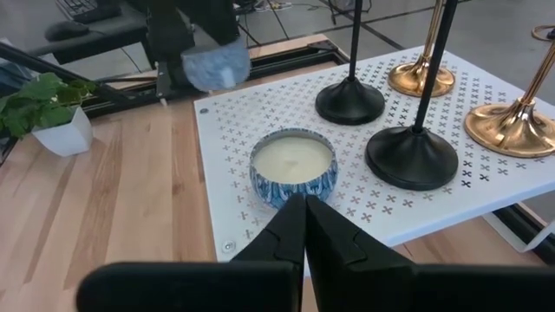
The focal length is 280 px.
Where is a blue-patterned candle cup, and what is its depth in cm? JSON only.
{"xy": [293, 161], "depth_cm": 19.2}
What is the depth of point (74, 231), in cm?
39.7
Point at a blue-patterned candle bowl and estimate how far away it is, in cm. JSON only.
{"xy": [274, 191], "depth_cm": 17.7}
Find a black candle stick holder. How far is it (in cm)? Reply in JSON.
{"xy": [411, 159], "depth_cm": 20.4}
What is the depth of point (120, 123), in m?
0.586
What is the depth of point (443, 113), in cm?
26.4
